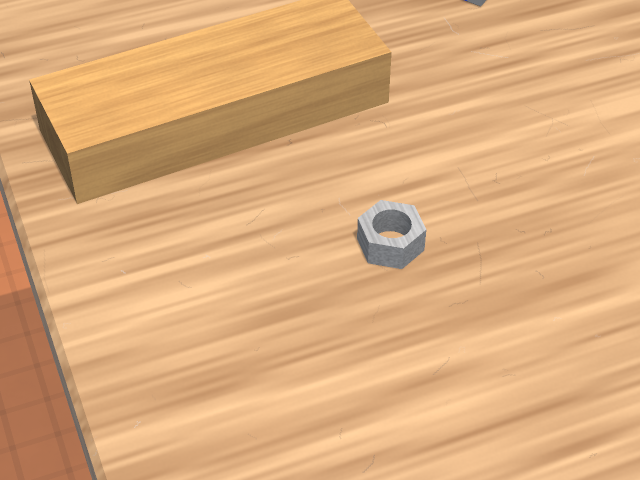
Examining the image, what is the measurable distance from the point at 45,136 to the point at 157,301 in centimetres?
7.0

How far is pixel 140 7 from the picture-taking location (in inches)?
16.36

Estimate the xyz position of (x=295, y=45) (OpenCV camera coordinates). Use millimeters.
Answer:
(-7, -57, 372)

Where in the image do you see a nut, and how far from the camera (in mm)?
(394, 222), 346 mm

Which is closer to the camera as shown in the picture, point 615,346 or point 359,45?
point 615,346

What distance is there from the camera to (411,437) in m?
0.303

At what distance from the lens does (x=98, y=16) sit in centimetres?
41.2

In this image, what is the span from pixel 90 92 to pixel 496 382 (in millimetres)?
139

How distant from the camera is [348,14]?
38.2 cm

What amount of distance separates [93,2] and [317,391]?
0.172m

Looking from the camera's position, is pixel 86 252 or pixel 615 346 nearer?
pixel 615 346

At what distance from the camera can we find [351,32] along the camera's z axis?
376 mm

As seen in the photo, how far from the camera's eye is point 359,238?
0.343m

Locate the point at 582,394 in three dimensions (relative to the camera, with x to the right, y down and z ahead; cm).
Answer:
(6.4, 3.8, 31.1)

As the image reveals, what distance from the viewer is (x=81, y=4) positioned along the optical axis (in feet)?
1.367

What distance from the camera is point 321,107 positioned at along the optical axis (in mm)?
373

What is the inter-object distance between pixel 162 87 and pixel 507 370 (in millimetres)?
125

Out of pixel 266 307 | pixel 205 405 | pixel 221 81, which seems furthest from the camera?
pixel 221 81
